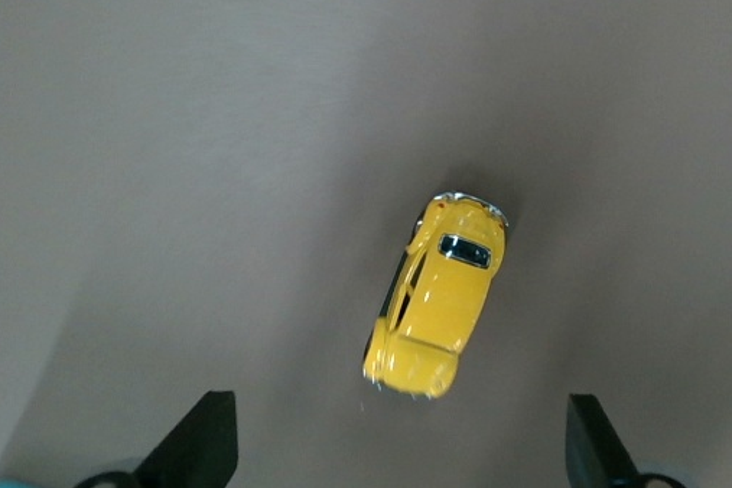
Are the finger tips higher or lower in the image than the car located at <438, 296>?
lower
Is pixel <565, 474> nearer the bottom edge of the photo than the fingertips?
yes
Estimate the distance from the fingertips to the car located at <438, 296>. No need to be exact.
4 inches
